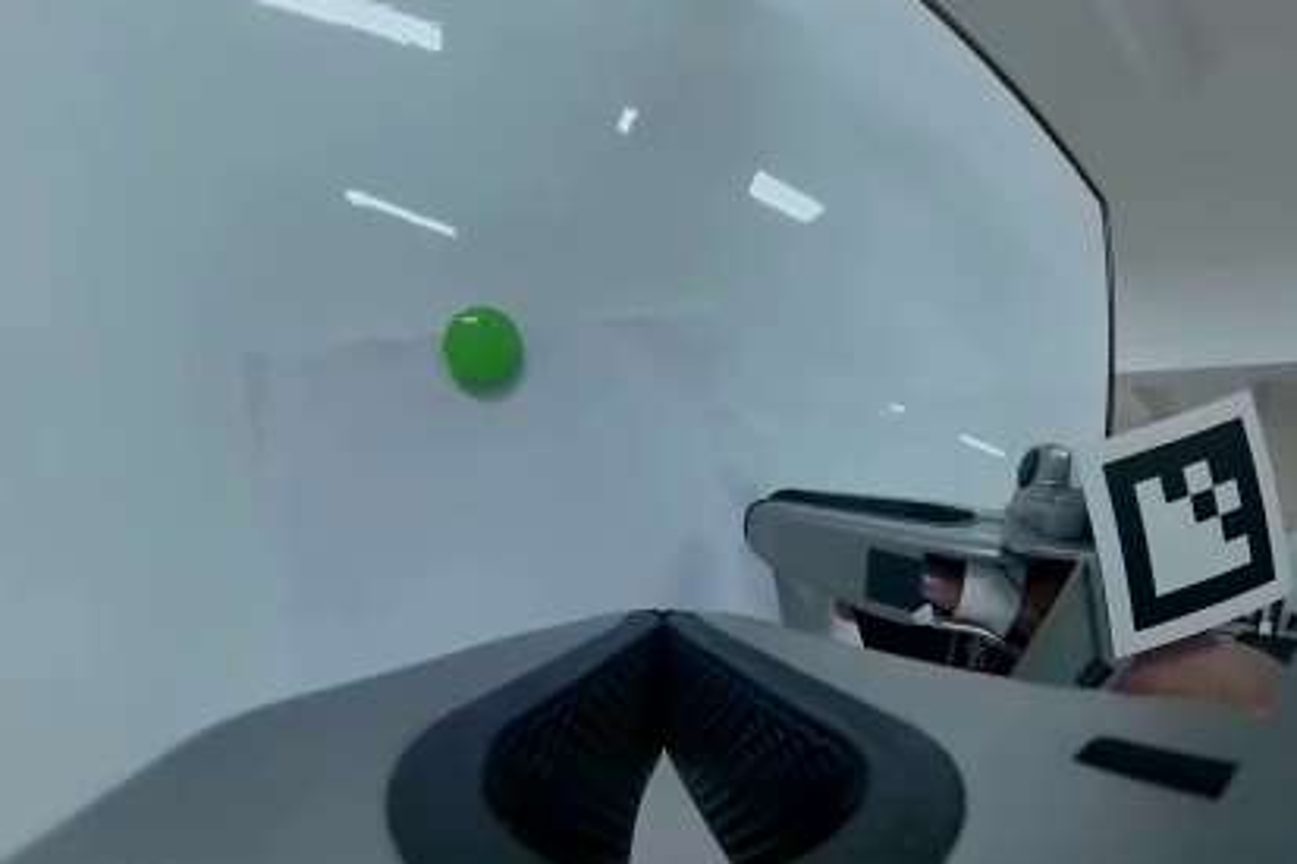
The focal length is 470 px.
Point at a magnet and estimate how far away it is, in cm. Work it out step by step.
Location: (482, 350)
Endpoints: (482, 306), (482, 397)
Size in pixels = 397 − 306 = 91 px
True size ≈ 3.6 cm
Depth = focal length × true size / size in pixels = 470 × 3.6 / 91 = 18.6 cm
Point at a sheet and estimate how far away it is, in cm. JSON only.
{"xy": [557, 482], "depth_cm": 19.1}
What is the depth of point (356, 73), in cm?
16.4
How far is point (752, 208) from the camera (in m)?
0.241
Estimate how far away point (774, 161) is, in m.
0.249
